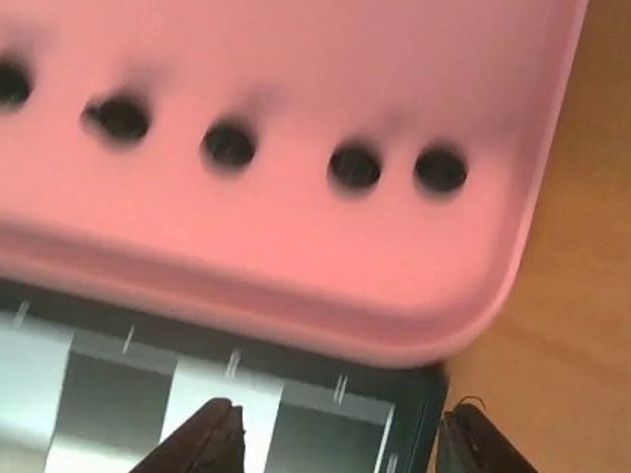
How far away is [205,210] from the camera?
0.181 metres

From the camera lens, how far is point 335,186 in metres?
0.177

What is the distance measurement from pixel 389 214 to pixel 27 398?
119 mm

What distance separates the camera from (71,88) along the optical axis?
17.9 cm

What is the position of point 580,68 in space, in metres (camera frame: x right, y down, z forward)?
(0.079, -0.050, 0.172)

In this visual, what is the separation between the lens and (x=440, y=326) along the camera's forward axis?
0.577 feet

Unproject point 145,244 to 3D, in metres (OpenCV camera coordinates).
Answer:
(-0.052, 0.002, 0.183)

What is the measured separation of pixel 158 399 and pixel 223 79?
0.316ft

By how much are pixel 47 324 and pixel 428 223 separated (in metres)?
0.115

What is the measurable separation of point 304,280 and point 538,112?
0.280ft

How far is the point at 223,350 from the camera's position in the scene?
172 millimetres

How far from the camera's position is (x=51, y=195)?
0.600 feet

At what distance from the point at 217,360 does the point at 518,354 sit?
9.2 cm

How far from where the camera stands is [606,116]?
0.568 ft

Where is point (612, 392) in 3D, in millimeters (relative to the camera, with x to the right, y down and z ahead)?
(93, 49, 182)

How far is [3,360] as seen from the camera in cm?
17.5

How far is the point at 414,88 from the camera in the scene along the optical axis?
173mm

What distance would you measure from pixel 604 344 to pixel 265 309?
0.347 ft
